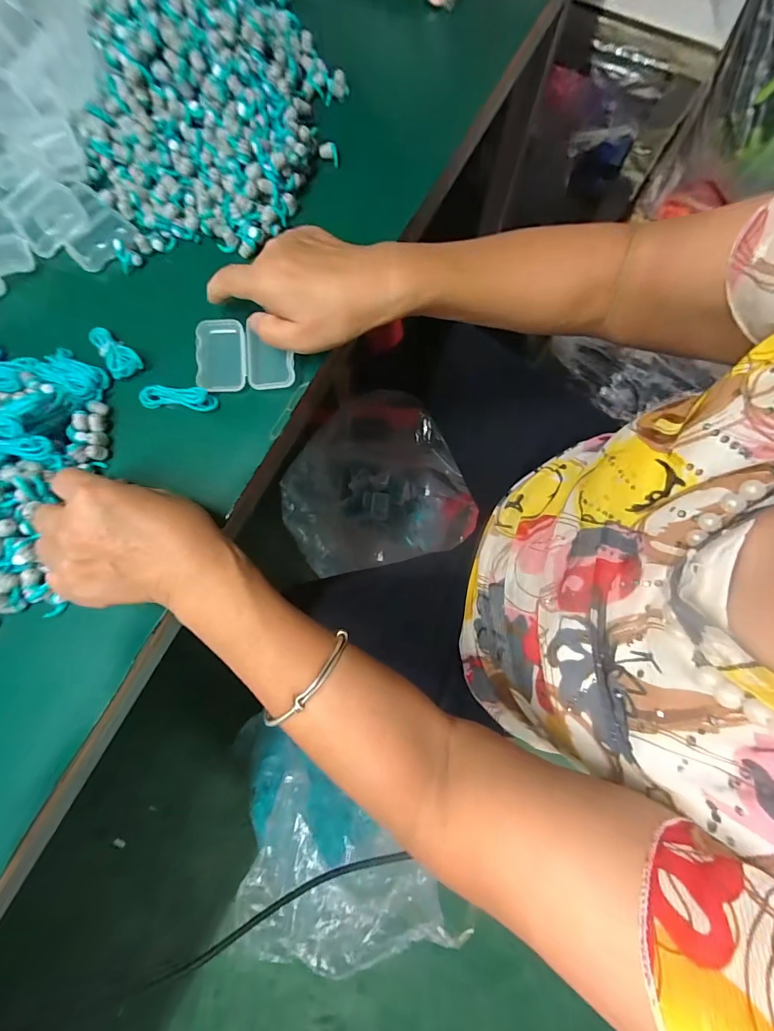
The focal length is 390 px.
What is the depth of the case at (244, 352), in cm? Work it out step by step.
Edges: (195, 356), (293, 356)
True size ≈ 7.7 cm
Size in the image = 293 - 195 = 98 px
Depth = focal length * true size / size in the image = 390 * 7.7 / 98 = 30.6 cm
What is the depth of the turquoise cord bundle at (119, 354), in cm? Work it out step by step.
Edges: (96, 327), (128, 379)
True size ≈ 4.8 cm
Size in the image = sqrt((128 - 96)^2 + (379 - 327)^2) = 61 px
Depth = focal length * true size / size in the image = 390 * 4.8 / 61 = 30.7 cm
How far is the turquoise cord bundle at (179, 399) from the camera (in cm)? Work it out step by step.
Edges: (138, 395), (218, 401)
True size ≈ 6.2 cm
Size in the image = sqrt((218 - 138)^2 + (401 - 395)^2) = 80 px
Depth = focal length * true size / size in the image = 390 * 6.2 / 80 = 30.2 cm
